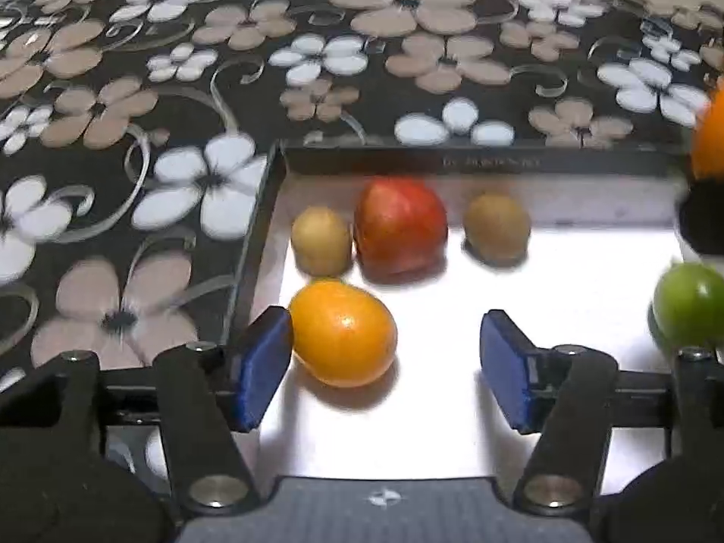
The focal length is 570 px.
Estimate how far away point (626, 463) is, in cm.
15.0
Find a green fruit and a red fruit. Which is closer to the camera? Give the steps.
Green fruit: pixel (693, 301), depth ≈ 17.3 cm
Red fruit: pixel (398, 215), depth ≈ 19.4 cm
Compare the depths: 17.3 < 19.4
Closer to the camera: green fruit
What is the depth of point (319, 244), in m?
0.200
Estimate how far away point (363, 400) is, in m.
0.174
